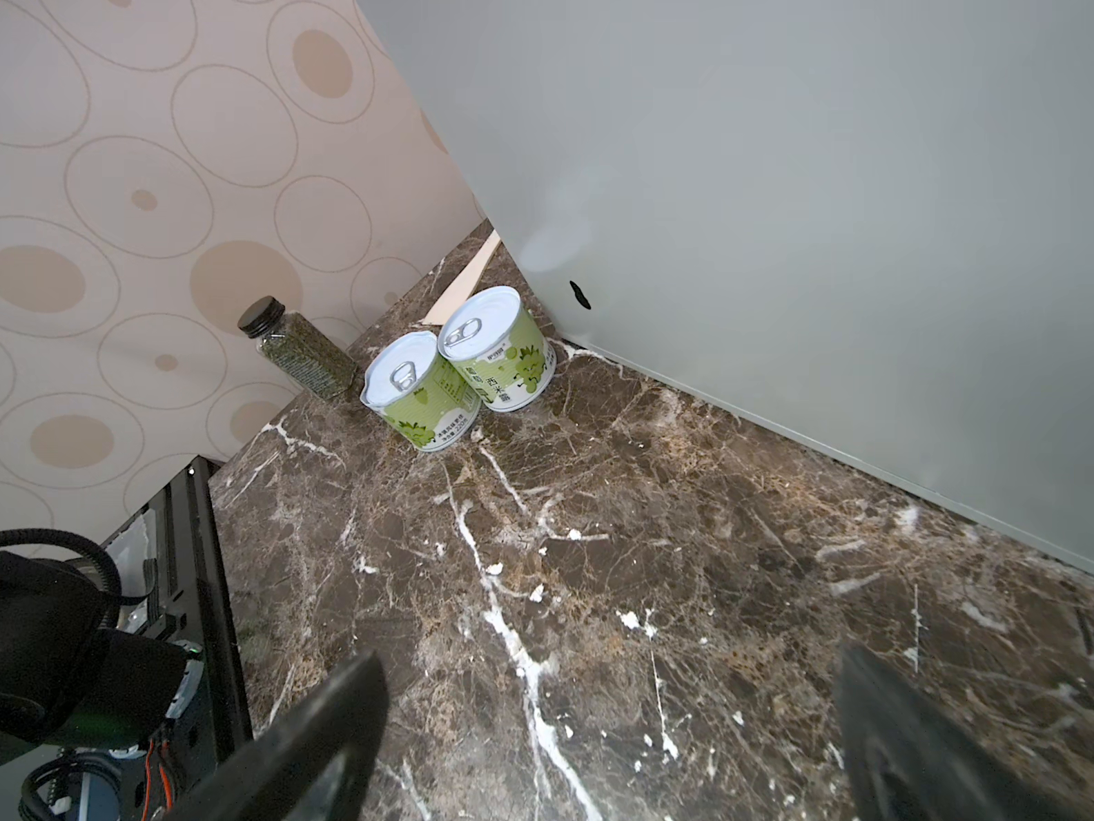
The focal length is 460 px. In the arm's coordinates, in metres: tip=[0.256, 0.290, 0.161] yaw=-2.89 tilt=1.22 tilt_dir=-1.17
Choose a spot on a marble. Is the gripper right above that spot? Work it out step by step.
Marble: pixel (664, 574)
Where the gripper would land: (738, 761)
Error right in the picture ≈ -0.026 m
Error up in the picture ≈ 0.081 m
Picture right, in the arm's axes = (cos(yaw), sin(yaw)) = (cos(-2.89), sin(-2.89)) = (-0.969, -0.249)
Picture up, in the arm's axes = (-sin(yaw), cos(yaw)) = (0.249, -0.969)
Move = error right × picture right + error up × picture up = -0.026 × (-0.969, -0.249) + 0.081 × (0.249, -0.969) = (0.045, -0.072) m
Goal = tip + move = (0.256, 0.290) + (0.045, -0.072) = (0.301, 0.218) m
Distance to move = √(0.045² + (-0.072)²) = 0.085 m
Lined up (within 0.02 m)? 0.085 ≥ 0.02, so no
